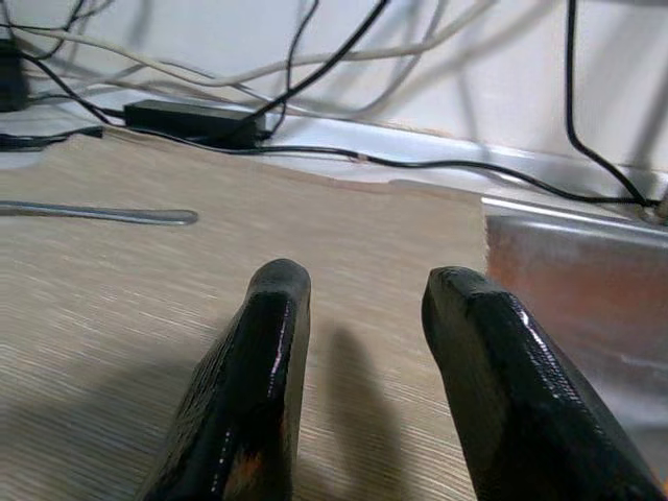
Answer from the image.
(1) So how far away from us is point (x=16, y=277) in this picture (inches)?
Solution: Roughly 7.2 in.
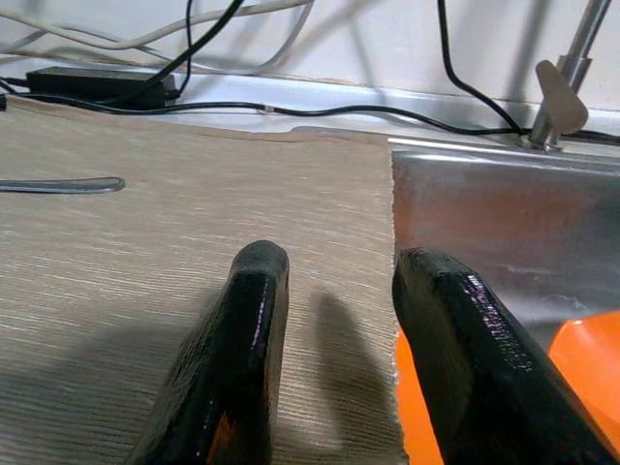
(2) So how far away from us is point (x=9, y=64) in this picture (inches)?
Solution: Roughly 16.9 in.
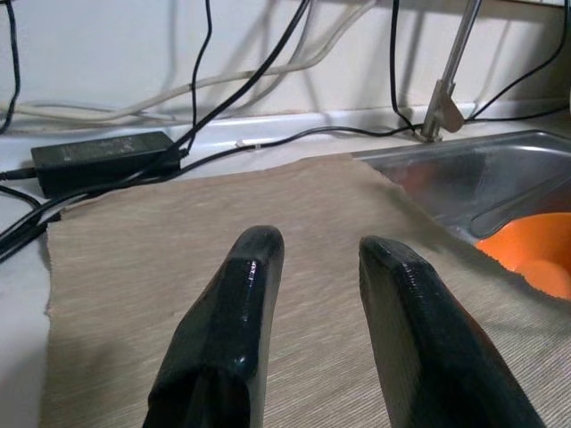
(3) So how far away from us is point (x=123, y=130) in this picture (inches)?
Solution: Roughly 15.7 in.
